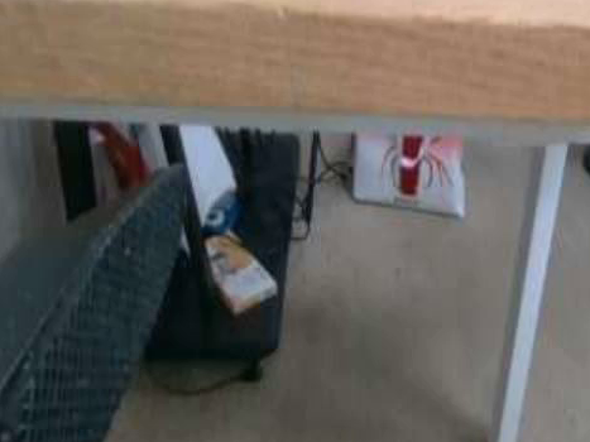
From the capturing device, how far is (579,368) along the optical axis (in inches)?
44.81

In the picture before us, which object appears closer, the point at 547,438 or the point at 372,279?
the point at 547,438

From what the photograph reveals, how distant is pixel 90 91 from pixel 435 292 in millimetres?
1242

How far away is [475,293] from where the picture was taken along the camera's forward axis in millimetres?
1325

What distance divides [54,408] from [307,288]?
128.4cm

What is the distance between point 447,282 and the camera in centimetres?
135.8

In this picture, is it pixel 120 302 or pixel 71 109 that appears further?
pixel 71 109

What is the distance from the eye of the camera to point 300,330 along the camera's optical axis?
1260 mm

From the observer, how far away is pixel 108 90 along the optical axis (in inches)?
6.23

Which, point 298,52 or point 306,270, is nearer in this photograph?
point 298,52

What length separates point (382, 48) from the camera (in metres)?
0.148

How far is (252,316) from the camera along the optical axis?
1.171 metres

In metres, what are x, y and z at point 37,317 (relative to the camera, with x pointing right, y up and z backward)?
(-0.030, -0.009, -0.079)

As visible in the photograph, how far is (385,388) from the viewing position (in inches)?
44.83

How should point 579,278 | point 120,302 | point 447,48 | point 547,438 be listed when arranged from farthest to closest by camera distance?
point 579,278 → point 547,438 → point 447,48 → point 120,302

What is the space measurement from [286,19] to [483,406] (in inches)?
41.16

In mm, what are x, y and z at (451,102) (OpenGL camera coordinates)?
(40, 22, -150)

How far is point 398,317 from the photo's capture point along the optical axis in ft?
4.203

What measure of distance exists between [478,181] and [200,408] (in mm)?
940

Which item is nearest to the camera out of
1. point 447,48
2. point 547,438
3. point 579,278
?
point 447,48

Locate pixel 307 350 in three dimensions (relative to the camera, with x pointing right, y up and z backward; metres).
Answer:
(0.031, -0.188, -1.218)

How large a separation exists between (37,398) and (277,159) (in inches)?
59.90
